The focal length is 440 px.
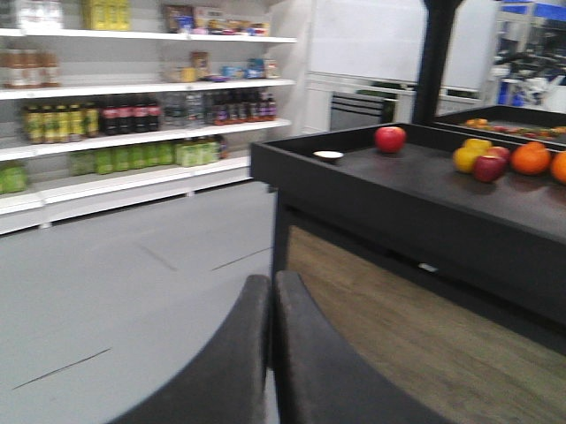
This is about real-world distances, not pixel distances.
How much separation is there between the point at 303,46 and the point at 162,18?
3.494 ft

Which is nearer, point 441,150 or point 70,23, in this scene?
point 441,150

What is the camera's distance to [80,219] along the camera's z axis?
252.7cm

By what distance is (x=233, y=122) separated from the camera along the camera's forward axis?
124.05 inches

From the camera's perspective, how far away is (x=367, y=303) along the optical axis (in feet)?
3.54

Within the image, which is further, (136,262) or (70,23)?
(70,23)

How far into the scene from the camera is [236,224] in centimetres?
254.6

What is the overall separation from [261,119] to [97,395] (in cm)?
233.6

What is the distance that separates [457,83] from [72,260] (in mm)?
2039

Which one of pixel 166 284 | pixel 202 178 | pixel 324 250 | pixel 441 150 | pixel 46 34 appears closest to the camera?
pixel 324 250

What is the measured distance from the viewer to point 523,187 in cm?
116.6

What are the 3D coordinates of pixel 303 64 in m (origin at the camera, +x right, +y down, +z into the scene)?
(0.244, -0.999, 3.378)

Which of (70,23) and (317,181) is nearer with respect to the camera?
(317,181)

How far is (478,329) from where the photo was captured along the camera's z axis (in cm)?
87.2

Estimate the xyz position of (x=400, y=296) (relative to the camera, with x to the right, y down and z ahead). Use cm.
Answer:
(29.2, 23.3, 100.2)

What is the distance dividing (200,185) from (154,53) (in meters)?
0.94

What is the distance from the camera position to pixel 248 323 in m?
0.09

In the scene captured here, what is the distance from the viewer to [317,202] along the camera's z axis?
1062 mm

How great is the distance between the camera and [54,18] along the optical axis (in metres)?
2.28

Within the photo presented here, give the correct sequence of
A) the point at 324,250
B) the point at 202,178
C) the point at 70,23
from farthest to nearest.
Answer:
the point at 202,178, the point at 70,23, the point at 324,250

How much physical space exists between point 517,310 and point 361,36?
212.0 centimetres

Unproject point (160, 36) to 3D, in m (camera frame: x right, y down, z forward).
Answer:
(-0.662, -0.937, 2.611)

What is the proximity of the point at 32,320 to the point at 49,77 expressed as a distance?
54.92 inches
